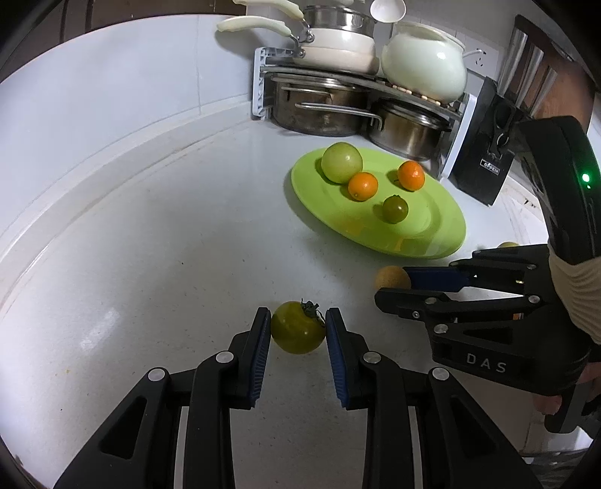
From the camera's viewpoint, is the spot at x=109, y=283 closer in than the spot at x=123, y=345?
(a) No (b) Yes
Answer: (a)
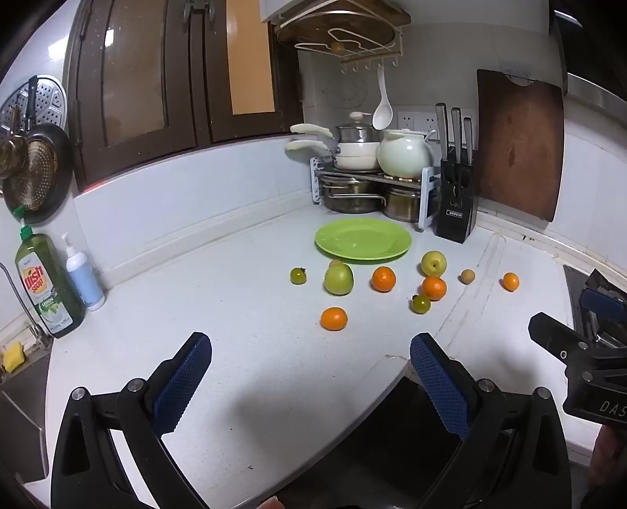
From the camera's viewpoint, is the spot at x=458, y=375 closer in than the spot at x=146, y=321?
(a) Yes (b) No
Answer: (a)
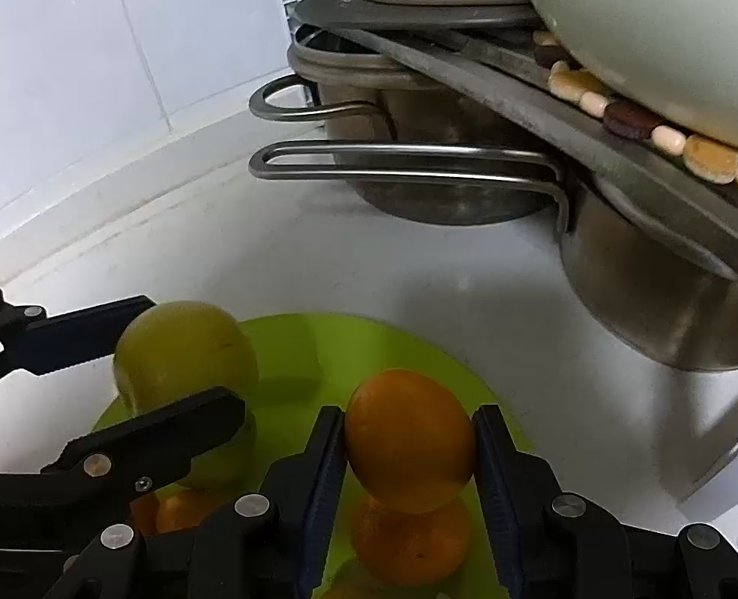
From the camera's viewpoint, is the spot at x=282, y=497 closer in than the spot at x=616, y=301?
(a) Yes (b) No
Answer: (a)
